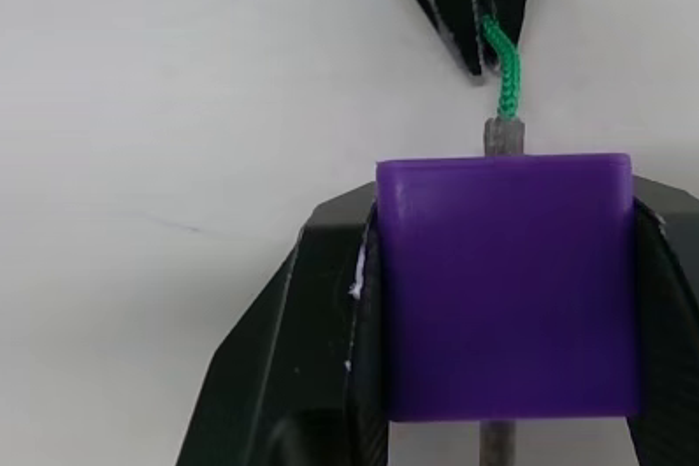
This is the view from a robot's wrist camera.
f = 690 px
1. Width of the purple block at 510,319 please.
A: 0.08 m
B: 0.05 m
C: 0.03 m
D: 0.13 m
C
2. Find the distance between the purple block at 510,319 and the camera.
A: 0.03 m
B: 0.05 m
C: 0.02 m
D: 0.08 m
D
